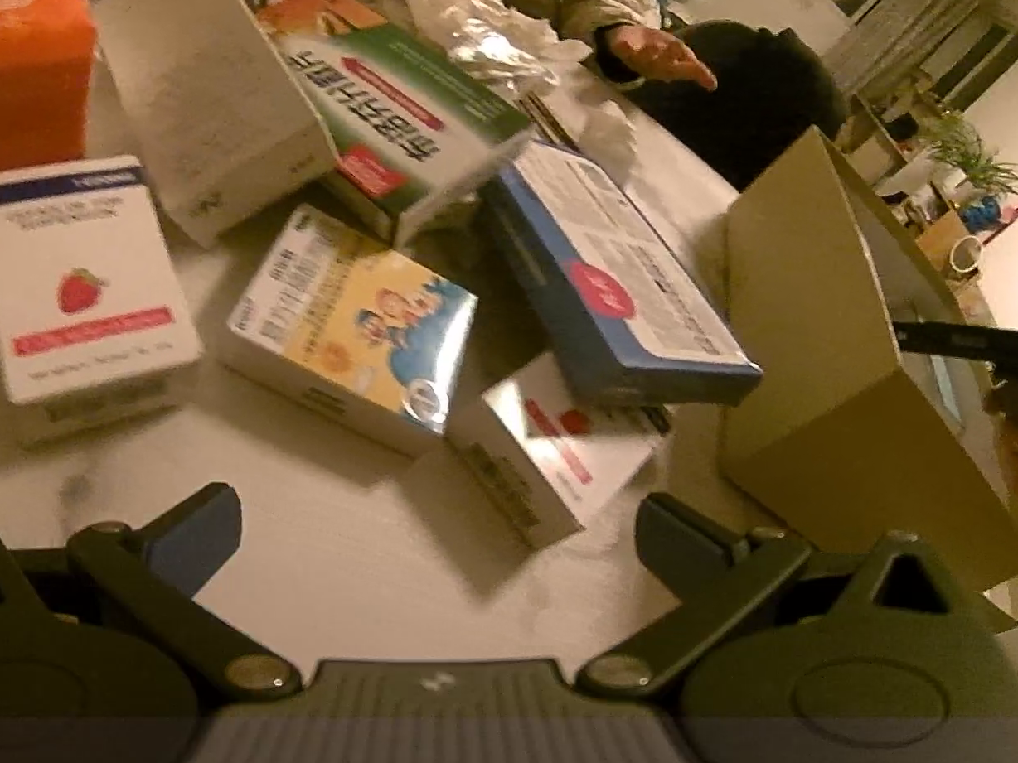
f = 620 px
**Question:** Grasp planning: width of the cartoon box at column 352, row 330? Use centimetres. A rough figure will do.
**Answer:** approx. 8 centimetres

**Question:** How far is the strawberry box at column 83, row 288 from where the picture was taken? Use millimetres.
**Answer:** approx. 151 millimetres

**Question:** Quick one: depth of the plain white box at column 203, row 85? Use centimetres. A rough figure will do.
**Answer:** approx. 20 centimetres

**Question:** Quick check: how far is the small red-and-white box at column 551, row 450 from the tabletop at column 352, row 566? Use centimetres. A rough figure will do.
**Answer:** approx. 8 centimetres

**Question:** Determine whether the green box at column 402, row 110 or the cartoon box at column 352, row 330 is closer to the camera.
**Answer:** the cartoon box

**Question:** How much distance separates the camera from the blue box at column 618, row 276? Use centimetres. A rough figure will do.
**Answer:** approx. 25 centimetres

